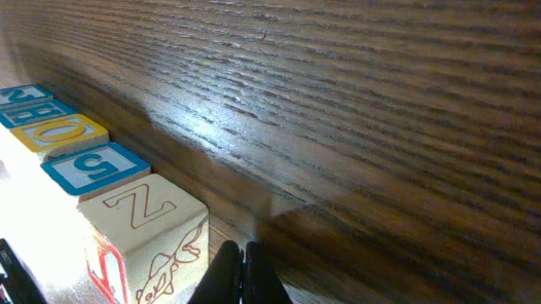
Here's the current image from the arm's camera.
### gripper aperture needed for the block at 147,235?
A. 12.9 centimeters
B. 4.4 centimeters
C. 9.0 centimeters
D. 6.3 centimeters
B. 4.4 centimeters

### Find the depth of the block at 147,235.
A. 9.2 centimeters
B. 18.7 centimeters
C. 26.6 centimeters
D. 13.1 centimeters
A. 9.2 centimeters

